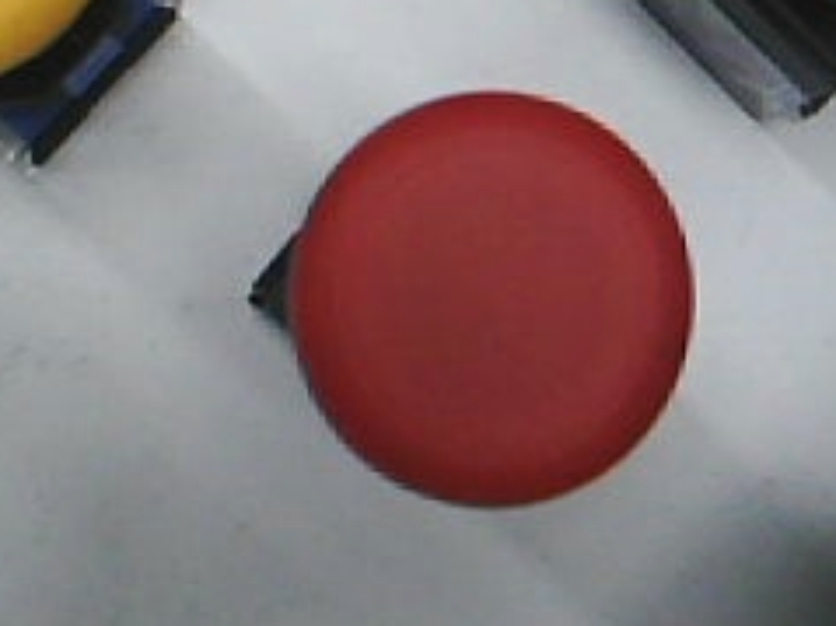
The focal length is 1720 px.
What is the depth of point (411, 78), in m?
0.24
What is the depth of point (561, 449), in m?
0.16
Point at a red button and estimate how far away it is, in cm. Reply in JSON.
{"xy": [491, 302], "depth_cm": 16.0}
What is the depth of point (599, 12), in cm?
24.4
